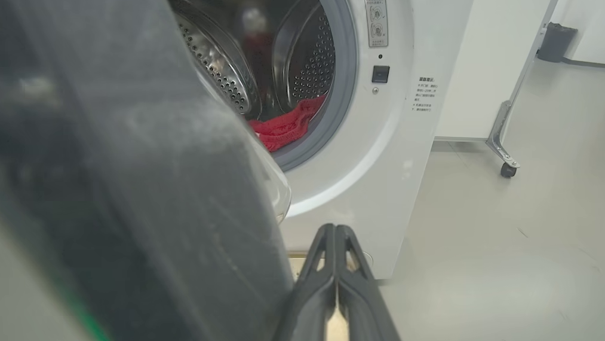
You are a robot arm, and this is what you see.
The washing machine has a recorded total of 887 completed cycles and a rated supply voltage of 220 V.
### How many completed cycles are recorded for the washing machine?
887 cycles

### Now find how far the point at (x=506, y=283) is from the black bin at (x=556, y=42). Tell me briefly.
245.3 cm or so.

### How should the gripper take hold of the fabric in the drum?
It should pinch a loose fold of the fabric gently and draw it out slowly so that it does not snag on the door opening.

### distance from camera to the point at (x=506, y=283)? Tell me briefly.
Around 64.3 cm.

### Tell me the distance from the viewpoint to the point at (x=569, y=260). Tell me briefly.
Roughly 68.9 cm from the viewpoint.

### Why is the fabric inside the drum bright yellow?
The fabric inside the drum is red, not yellow.

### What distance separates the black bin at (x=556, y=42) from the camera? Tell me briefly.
212.2 cm or so.

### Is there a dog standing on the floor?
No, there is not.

